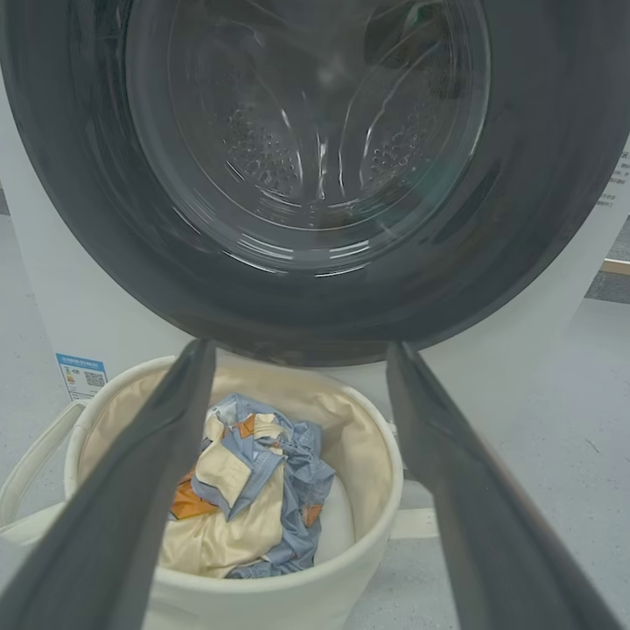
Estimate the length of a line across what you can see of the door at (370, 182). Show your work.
Physical span: about 46.4 cm
Edges: (42, 182), (607, 182)
Span in pixels = 607 - 42 = 565 px
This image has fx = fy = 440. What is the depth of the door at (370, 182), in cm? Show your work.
Depth = focal length * physical span / span in pixels = 440 * 46.4 / 565 = 36.1 cm
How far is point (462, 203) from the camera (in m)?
0.363
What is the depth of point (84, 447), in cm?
38.3
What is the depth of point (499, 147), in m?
0.329
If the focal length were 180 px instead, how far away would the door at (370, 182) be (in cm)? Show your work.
Depth = focal length * physical span / span in pixels = 180 * 46.4 / 565 = 14.8 cm
